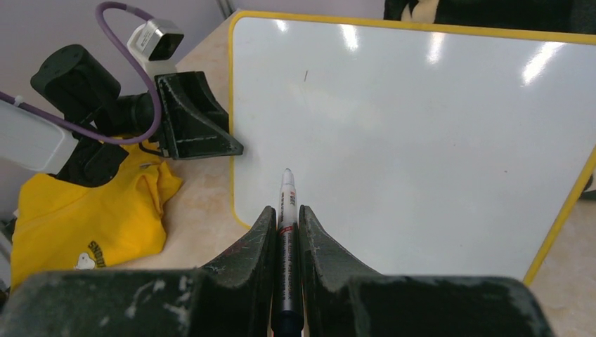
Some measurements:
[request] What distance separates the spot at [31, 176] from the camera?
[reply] 61.6 centimeters
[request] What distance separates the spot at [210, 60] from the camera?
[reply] 71.9 centimeters
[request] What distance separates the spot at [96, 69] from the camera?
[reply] 33.9 centimeters
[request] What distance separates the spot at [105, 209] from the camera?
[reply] 46.7 centimeters
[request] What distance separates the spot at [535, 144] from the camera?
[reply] 23.3 centimeters
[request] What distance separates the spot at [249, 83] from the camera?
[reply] 34.9 centimeters
